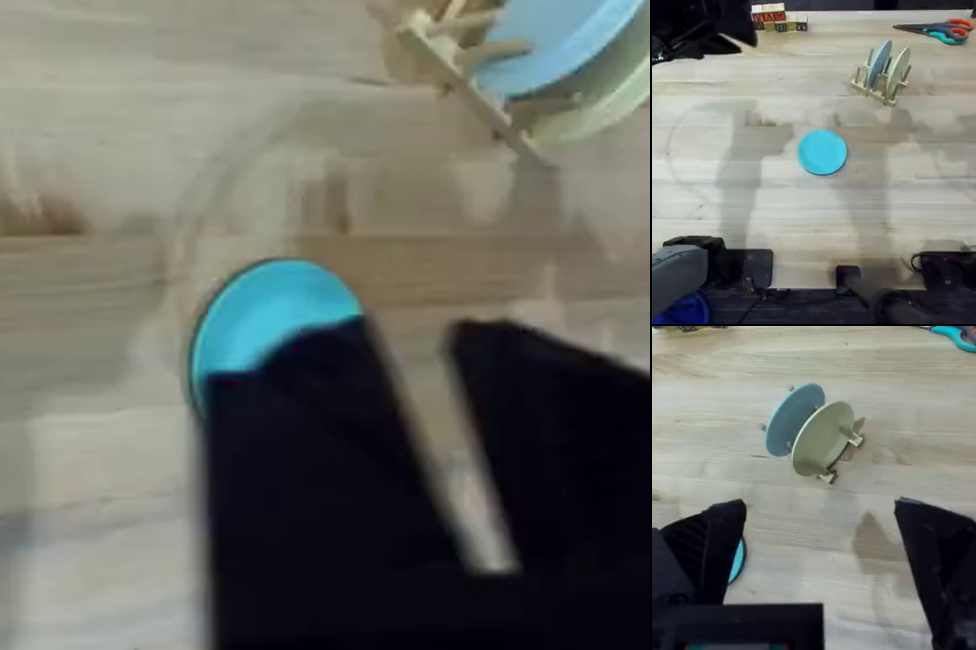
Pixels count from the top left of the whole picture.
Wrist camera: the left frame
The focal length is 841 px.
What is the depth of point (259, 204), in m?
0.47
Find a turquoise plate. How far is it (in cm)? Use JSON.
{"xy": [262, 316], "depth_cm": 47.0}
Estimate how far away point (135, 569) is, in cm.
45.7
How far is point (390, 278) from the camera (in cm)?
51.7
